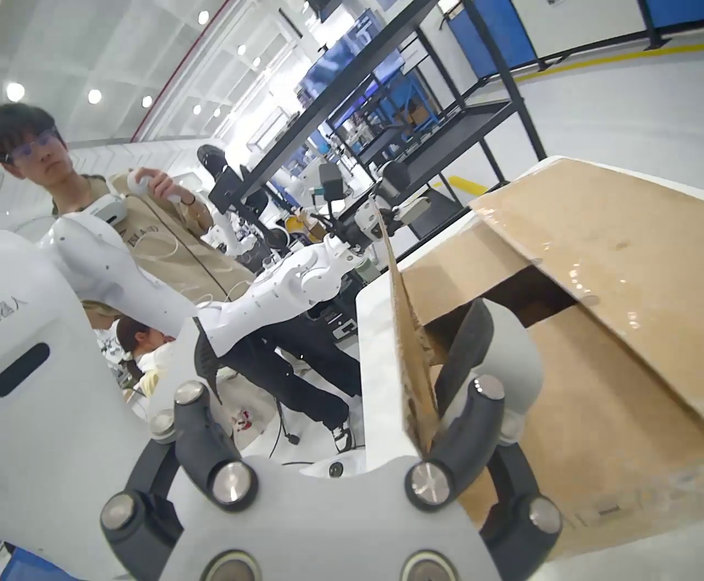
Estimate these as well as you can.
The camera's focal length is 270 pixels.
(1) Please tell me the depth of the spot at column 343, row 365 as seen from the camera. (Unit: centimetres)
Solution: It's about 115.1 cm away.
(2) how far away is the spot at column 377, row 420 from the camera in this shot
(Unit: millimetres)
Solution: Looks like 465 mm.
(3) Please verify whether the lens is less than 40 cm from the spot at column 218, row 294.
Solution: no
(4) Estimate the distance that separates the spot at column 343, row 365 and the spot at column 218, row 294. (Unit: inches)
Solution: Close to 23.1 in.
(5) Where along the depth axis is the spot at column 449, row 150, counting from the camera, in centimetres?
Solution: 76.4 cm.
